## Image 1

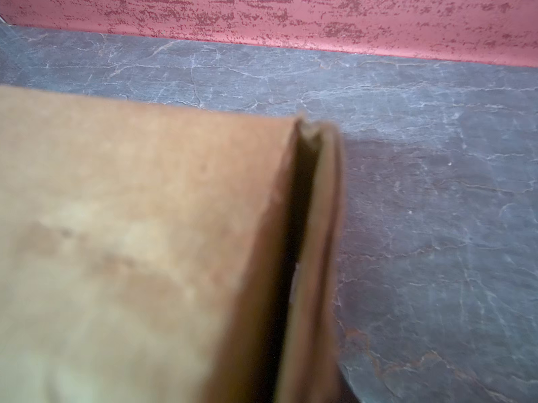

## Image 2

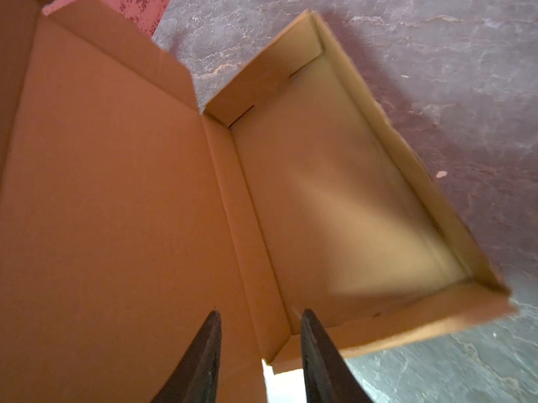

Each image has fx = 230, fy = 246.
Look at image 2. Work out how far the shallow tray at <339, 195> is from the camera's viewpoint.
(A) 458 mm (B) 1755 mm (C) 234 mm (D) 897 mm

(C) 234 mm

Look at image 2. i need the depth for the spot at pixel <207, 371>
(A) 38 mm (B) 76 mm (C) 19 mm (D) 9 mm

(B) 76 mm

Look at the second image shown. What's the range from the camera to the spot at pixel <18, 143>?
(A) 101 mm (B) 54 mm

(A) 101 mm

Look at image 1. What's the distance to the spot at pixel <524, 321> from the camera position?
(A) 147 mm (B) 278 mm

(A) 147 mm

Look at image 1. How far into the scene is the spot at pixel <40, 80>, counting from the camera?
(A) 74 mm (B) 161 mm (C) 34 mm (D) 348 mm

(D) 348 mm

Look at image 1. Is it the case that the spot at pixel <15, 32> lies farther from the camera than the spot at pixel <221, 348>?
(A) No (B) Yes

(B) Yes

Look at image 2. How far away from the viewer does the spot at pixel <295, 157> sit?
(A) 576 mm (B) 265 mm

(B) 265 mm

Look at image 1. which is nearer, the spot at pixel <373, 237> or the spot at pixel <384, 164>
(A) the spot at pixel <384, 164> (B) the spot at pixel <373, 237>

(B) the spot at pixel <373, 237>

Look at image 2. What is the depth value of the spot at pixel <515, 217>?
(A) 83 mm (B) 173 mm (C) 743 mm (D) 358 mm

(B) 173 mm

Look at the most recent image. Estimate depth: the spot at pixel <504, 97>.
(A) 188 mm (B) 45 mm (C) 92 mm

(A) 188 mm

